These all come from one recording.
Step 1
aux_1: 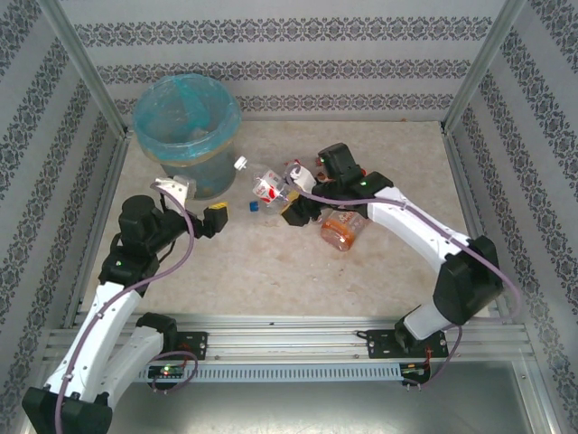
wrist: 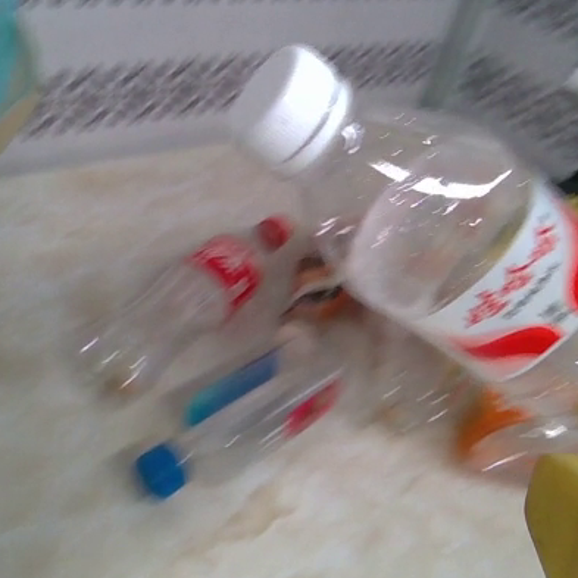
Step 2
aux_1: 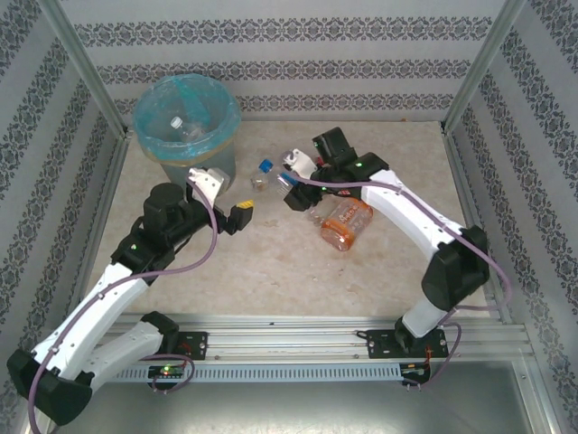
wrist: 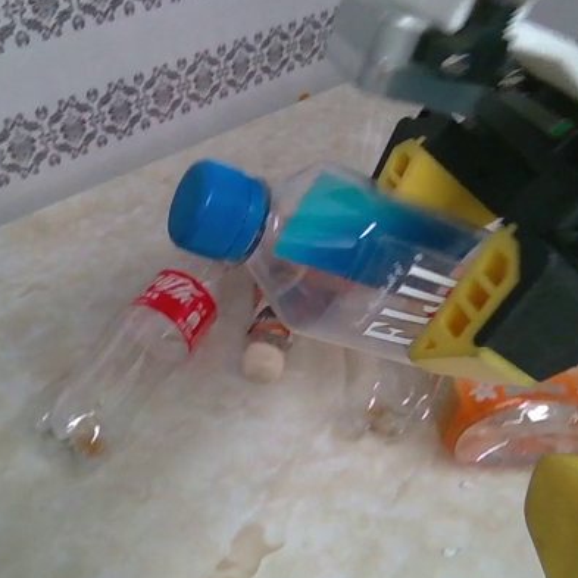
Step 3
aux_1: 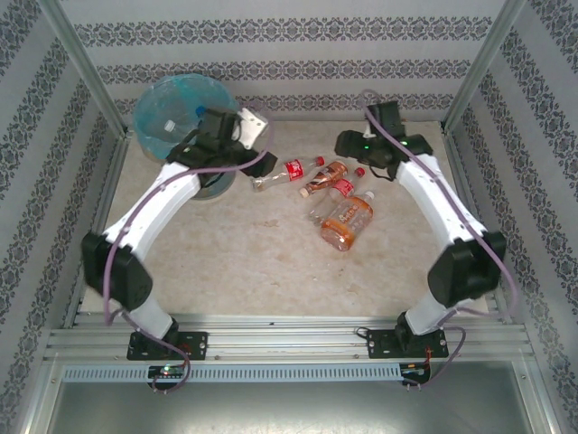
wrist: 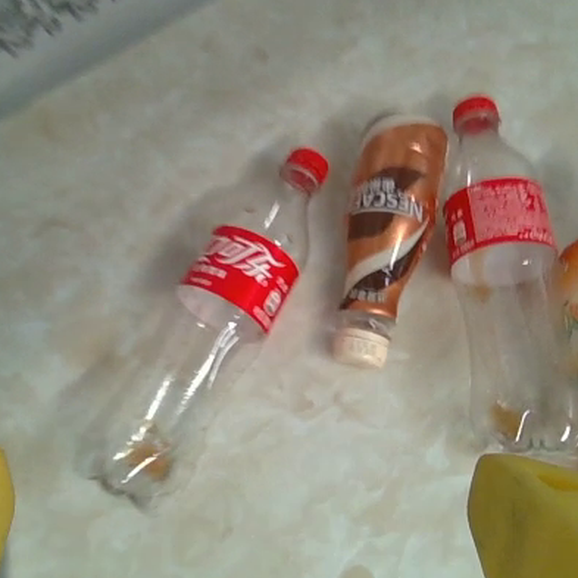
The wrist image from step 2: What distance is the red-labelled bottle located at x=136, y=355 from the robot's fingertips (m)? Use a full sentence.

The Euclidean distance from the gripper fingertips to the red-labelled bottle located at x=136, y=355 is 0.339 metres.

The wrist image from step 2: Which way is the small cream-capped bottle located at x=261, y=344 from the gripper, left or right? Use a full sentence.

To reach the small cream-capped bottle located at x=261, y=344, the hand has to go right.

